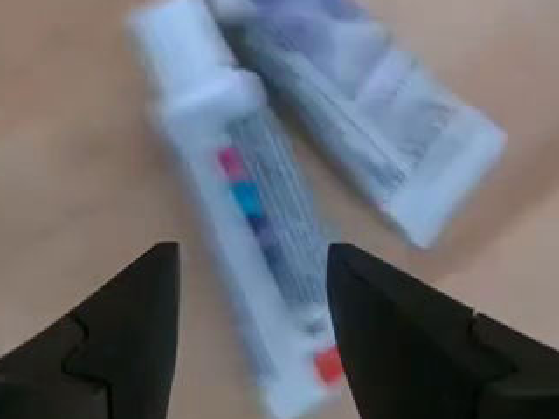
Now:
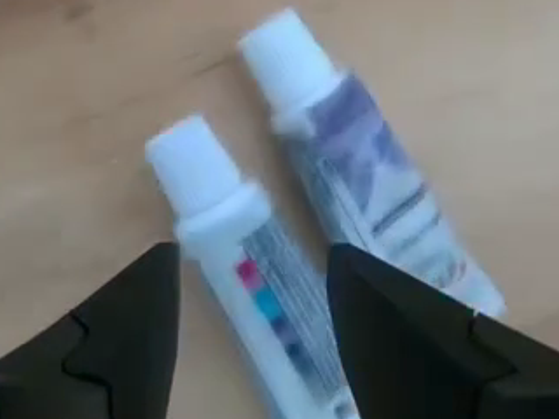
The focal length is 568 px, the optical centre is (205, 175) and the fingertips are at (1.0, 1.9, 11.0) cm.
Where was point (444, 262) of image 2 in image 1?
[431, 113]
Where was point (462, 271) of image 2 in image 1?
[453, 117]
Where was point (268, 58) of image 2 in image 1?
out of view
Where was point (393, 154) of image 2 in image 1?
[347, 11]
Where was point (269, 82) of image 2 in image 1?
out of view
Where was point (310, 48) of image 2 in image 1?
out of view
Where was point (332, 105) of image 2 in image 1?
out of view
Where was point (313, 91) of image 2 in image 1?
out of view
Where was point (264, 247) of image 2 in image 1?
[252, 137]
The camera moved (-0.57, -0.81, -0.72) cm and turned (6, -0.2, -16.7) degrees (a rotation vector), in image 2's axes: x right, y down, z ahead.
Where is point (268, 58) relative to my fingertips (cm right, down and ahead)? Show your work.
In image 1: out of view, so can't triangulate
Estimated depth: about 13.1 cm
Right of the camera = (x - centre x) * depth / focal length = (268 - 205) * 13.1 / 568 = 1.5 cm
Down from the camera = (y - centre y) * depth / focal length = (58 - 175) * 13.1 / 568 = -2.7 cm
From the fingertips = (right, down, depth) - fingertips = (1.5, -2.7, 13.1) - (1.0, 1.9, 11.0) = (0.5, -4.6, 2.1) cm
Between the fingers? no
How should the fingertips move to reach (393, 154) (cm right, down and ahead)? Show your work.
In image 1: (347, 11)
Lens distortion: small
Corrected for the turn = (347, 11) rotated by (-6, 0.2, 16.7) degrees = (378, 119)
Parallax in y = 119 - 154 = -35 px
Pixels from centre = 119 - 175 = -56 px
Depth = (focal length * move down - pixels from centre * move ahead) / parallax = (568 * (-0.81) - (-56) * (-0.72)) / (-35) = (-460.08 - 40.32) / (-35) = -500.4 / (-35) = 14.3 cm
Right of the camera = (x - centre x) * depth / focal length = (393 - 205) * 14.3 / 568 = 4.7 cm
Down from the camera = (y - centre y) * depth / focal length = (154 - 175) * 14.3 / 568 = -0.5 cm
From the fingertips = (right, down, depth) - fingertips = (4.7, -0.5, 14.3) - (1.0, 1.9, 11.0) = (3.7, -2.4, 3.3) cm
Between the fingers? no
